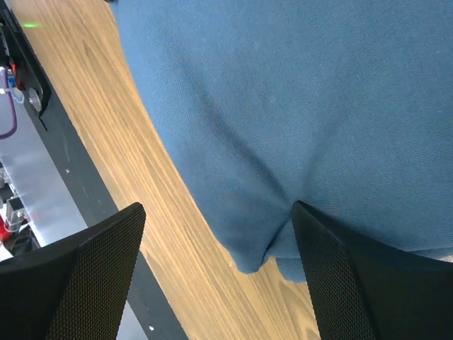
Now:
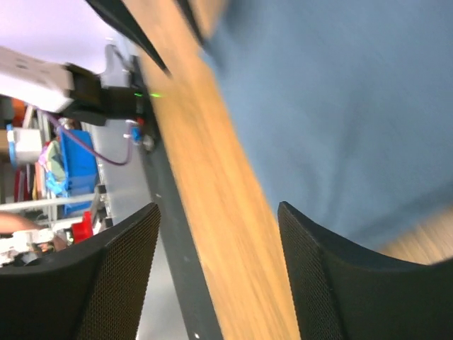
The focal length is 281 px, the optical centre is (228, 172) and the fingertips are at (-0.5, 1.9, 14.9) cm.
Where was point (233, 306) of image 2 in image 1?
[190, 300]
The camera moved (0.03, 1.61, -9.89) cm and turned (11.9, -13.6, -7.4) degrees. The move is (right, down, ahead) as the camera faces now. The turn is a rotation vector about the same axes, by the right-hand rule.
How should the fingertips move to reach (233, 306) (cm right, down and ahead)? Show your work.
Match in image 1: (190, 300)
Lens distortion: small
With the camera's turn undone = (190, 300) rotated by (-11.9, 13.6, 7.4) degrees = (234, 374)
Parallax in y = 374 - 306 = 68 px
Pixels from centre = 374 - 172 = 202 px
Depth = (focal length * move down - pixels from centre * move ahead) / parallax = (281 * 1.61 - 202 * (-9.89)) / 68 = (452.41 - (-1997.78)) / 68 = 2450.19 / 68 = 36.0 cm
Right of the camera = (x - centre x) * depth / focal length = (233 - 228) * 36.0 / 281 = 0.6 cm
Down from the camera = (y - centre y) * depth / focal length = (306 - 172) * 36.0 / 281 = 17.2 cm
From the fingertips = (right, down, depth) - fingertips = (0.6, 17.2, 36.0) - (-0.5, 1.9, 14.9) = (1.1, 15.3, 21.1) cm
Would closing now pinch that exact spot? no
